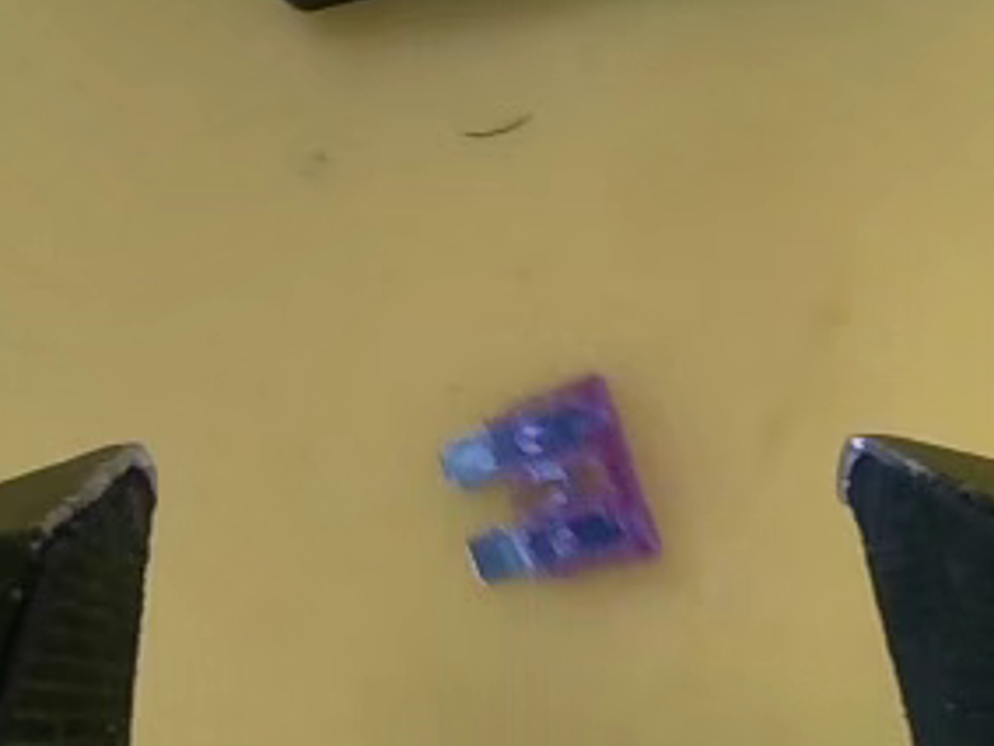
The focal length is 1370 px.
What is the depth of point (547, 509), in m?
0.134
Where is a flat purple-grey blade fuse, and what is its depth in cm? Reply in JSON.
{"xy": [565, 485], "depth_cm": 13.3}
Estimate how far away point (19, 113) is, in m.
0.152
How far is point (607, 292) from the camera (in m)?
0.133
